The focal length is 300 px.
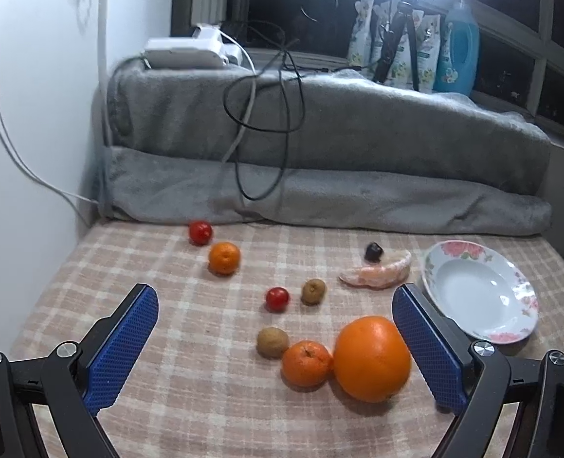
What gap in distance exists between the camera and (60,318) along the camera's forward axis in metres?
0.24

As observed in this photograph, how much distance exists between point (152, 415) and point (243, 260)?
0.700 ft

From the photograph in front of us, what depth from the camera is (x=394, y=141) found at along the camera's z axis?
16.38 inches

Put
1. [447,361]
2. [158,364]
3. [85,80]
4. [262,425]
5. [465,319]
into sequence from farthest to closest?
1. [85,80]
2. [465,319]
3. [158,364]
4. [262,425]
5. [447,361]

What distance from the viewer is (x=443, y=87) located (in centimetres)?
67.1

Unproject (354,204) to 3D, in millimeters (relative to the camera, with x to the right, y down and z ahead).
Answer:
(103, -34, 415)

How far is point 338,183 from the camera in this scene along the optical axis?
0.41 m

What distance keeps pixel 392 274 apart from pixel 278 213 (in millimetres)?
175

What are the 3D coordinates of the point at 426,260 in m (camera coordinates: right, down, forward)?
(0.176, 0.042, 0.335)

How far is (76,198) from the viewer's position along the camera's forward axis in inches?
13.63

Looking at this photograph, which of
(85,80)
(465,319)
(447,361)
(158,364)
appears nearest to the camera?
(447,361)

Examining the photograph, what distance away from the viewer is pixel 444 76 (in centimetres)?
65.8

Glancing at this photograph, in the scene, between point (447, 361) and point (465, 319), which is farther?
point (465, 319)

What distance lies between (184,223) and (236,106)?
0.18 m

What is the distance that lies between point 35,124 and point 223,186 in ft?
0.86

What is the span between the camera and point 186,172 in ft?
1.34

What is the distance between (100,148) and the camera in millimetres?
395

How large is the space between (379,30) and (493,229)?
23.27 inches

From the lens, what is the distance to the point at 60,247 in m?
0.32

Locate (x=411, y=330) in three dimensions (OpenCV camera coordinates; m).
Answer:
(0.046, 0.037, 0.095)

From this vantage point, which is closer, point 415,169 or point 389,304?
point 389,304

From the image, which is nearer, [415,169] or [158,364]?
[158,364]

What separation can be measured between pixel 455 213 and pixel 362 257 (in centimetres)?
19.5
